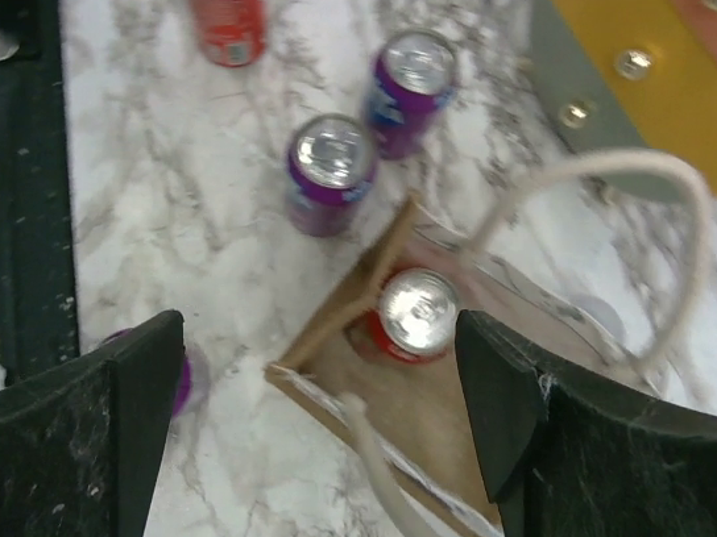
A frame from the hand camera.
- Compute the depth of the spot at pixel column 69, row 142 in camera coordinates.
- about 432 mm
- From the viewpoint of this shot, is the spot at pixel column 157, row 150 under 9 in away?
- no
